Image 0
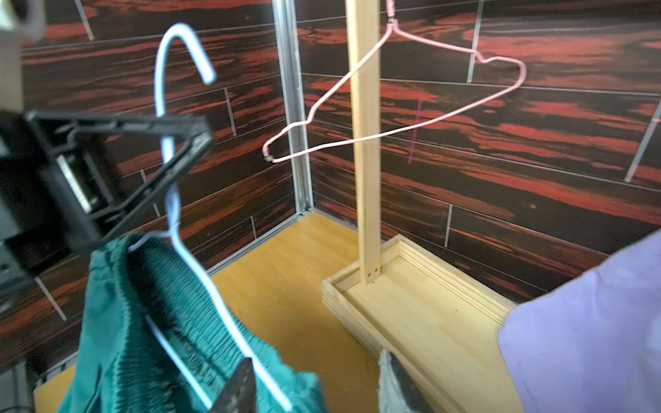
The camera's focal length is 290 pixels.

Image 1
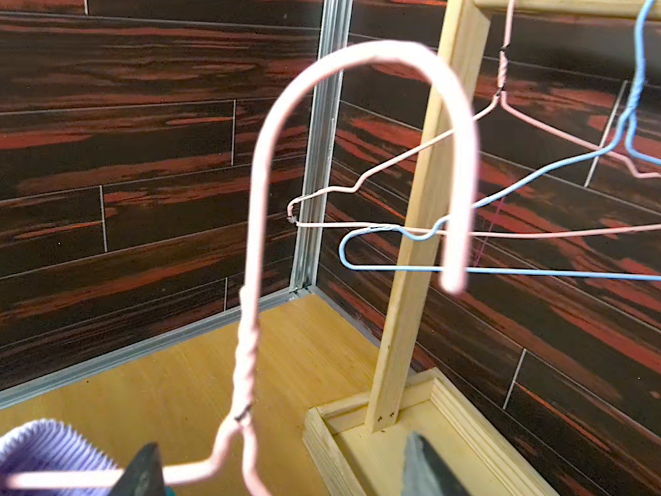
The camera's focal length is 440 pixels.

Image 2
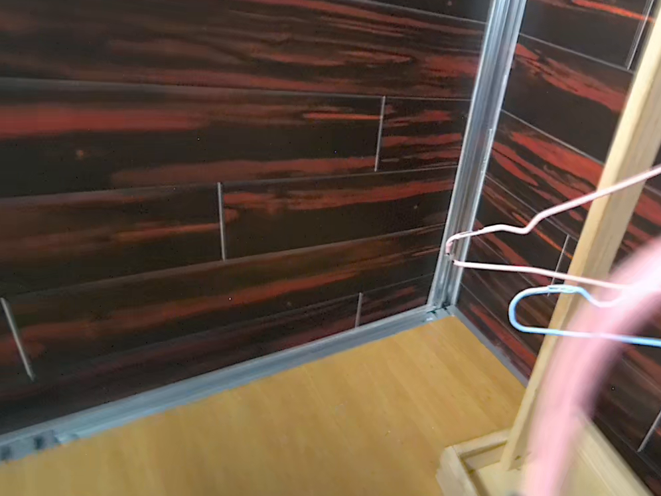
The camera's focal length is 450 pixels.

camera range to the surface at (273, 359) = 0.798 m
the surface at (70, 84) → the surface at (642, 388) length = 0.758 m
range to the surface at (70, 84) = 0.539 m
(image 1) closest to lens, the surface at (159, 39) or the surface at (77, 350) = The surface at (159, 39)
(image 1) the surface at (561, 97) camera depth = 0.536 m
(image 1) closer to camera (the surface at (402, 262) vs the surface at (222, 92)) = The surface at (402, 262)
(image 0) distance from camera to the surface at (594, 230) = 0.489 m
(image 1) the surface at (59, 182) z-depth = 0.582 m
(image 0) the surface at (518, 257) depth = 0.587 m
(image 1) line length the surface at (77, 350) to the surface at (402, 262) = 0.573 m
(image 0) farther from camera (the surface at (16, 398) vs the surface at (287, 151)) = The surface at (287, 151)
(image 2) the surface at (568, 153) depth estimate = 0.600 m
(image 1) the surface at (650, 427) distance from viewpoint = 0.562 m
